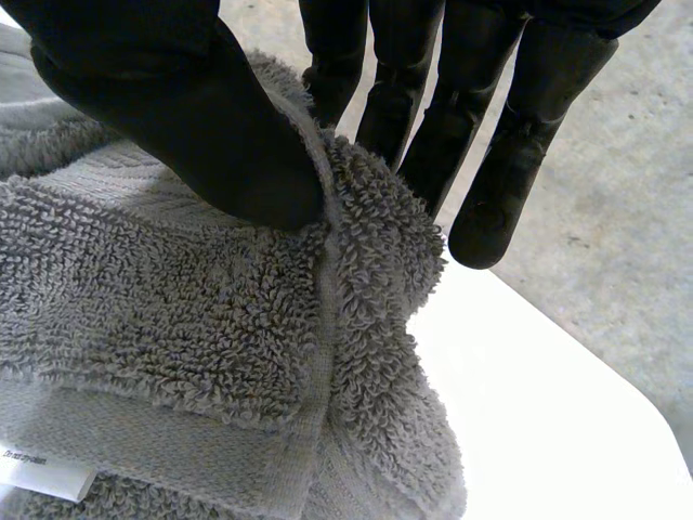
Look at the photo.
Give the 3D distance separating the point at <292, 63> and the point at <649, 98>. Report lengths in centimetres. Roughly is fine. 50 cm
Is the point at <526, 237> at less than 80 cm from the camera? Return a boolean. true
Estimate how far the point at <622, 95> lies from the point at <526, 237> in the physical scene. Report lengths in centimetres. Roughly is fine. 21 cm
Check which of the point at <292, 63> and the point at <591, 236> is farther from the camera. the point at <292, 63>
How far away from the viewer does the point at <668, 264> sit (centimetres)? Roughly is fine. 54 cm
How far does the point at <649, 98> lie from the point of view of this shot (centimetres)? Roughly is fine. 50 cm
